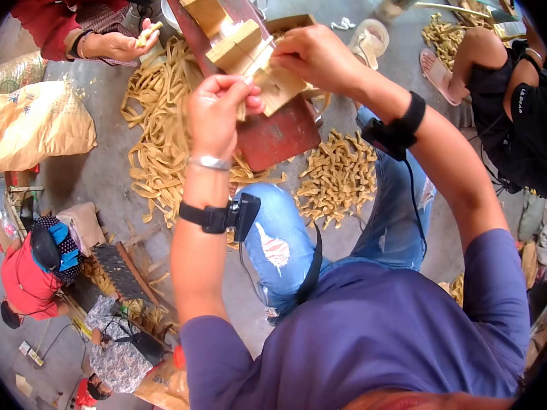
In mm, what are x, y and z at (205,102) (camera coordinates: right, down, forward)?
(-81, -123, 221)

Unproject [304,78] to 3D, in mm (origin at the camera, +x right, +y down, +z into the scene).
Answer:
(36, -141, 202)

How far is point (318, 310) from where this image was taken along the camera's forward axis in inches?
9.32

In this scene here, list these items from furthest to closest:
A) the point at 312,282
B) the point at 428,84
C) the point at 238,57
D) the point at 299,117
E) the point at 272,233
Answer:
the point at 428,84 → the point at 312,282 → the point at 272,233 → the point at 299,117 → the point at 238,57

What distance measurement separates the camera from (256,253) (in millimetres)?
361

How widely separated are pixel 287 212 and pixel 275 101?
0.18m

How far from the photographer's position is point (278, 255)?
1.154ft

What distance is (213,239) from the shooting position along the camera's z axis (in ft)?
0.87

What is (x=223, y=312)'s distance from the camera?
0.913ft

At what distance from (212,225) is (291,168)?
1.786 feet

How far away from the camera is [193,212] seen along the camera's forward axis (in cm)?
24.8

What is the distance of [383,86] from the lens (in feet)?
0.56

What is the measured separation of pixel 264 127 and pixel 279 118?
0.03 metres

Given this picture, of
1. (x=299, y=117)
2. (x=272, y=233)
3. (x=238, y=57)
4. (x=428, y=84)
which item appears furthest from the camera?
(x=428, y=84)

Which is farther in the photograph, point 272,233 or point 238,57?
point 272,233

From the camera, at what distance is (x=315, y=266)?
424mm

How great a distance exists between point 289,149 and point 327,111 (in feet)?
1.51

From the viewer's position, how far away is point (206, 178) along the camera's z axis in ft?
0.79

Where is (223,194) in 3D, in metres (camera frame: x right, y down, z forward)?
(-0.065, -0.014, 0.267)

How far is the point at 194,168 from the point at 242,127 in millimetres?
106

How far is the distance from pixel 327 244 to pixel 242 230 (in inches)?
28.08

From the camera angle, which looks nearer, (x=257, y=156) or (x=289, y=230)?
(x=257, y=156)

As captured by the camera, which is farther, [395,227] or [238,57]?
[395,227]
